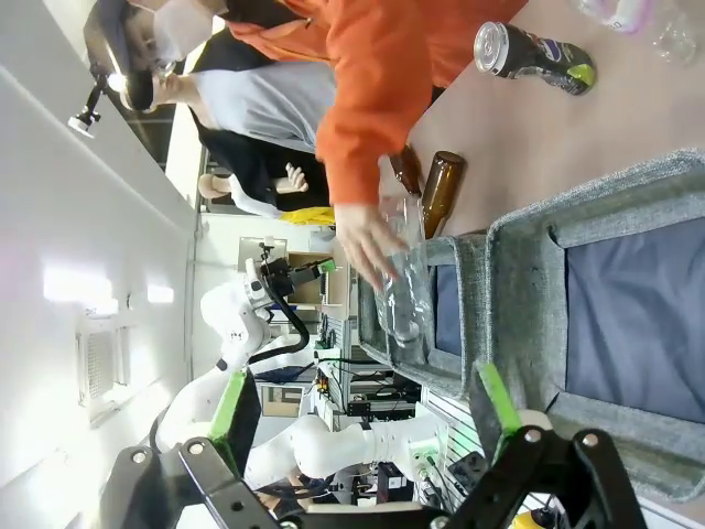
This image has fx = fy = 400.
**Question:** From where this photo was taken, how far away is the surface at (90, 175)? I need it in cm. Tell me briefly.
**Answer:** That's 247cm.

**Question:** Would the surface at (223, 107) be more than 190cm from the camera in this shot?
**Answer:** no

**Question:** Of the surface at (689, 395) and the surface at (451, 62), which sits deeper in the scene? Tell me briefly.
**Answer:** It would be the surface at (451, 62).

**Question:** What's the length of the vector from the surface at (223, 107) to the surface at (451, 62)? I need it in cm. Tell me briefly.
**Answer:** Somewhere around 74cm.

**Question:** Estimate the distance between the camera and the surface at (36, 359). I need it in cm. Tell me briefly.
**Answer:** Around 180cm.

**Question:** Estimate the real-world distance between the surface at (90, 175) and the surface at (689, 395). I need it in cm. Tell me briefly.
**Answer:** approx 327cm

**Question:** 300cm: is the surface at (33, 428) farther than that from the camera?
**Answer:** no

